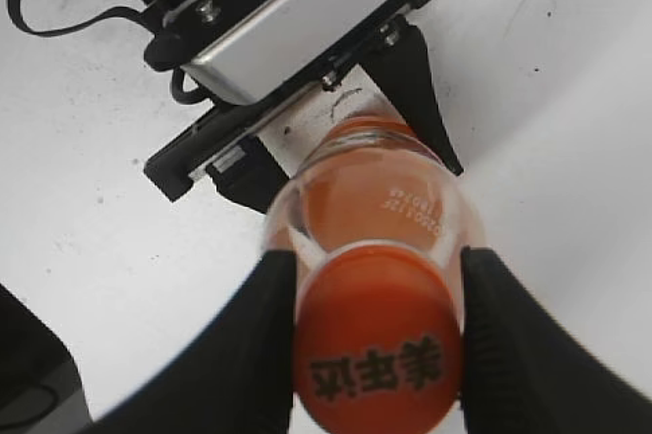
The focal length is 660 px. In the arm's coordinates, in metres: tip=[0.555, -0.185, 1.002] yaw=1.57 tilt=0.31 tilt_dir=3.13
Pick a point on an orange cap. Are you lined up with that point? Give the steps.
Orange cap: pixel (378, 341)
Going straight down, the gripper lands at: (381, 304)
Offset right in the image ≈ -0.001 m
Offset up in the image ≈ -0.001 m
Image right, in the arm's axes = (cos(yaw), sin(yaw)) = (cos(1.57), sin(1.57)) = (0.001, 1.000)
Image up, in the arm's axes = (-sin(yaw), cos(yaw)) = (-1.000, 0.001)
Move = offset right × image right + offset up × image up = -0.001 × (0.001, 1.000) + (-0.001) × (-1.000, 0.001) = (0.001, -0.001) m
Target = tip + move = (0.555, -0.185) + (0.001, -0.001) = (0.556, -0.186) m
Length of the move = √(0.001² + (-0.001)²) = 0.001 m
Lined up (within 0.02 m)? 0.001 < 0.02, so yes
